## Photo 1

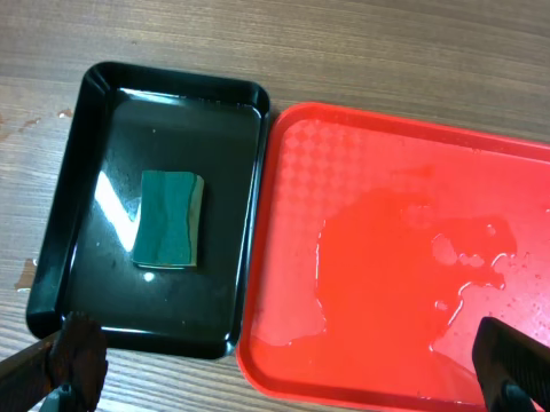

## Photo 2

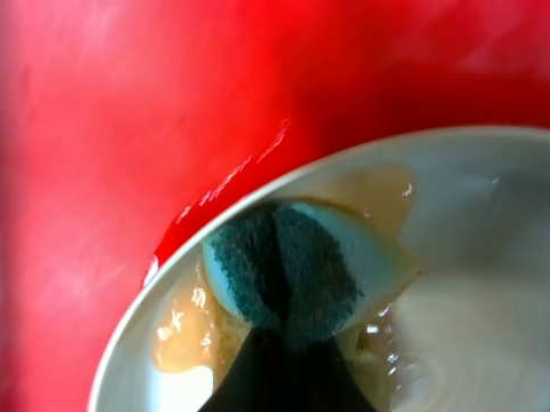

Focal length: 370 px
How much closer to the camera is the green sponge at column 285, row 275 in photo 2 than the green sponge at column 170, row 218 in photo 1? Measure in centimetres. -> 26.8 centimetres
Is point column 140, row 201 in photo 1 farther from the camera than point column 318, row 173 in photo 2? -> Yes
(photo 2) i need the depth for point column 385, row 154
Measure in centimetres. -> 9.3 centimetres
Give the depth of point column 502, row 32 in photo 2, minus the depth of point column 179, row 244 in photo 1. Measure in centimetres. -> -26.6 centimetres
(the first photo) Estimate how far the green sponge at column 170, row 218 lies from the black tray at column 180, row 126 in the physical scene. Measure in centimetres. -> 10.7 centimetres
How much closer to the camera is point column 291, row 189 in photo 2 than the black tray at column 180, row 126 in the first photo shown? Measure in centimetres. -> 30.7 centimetres
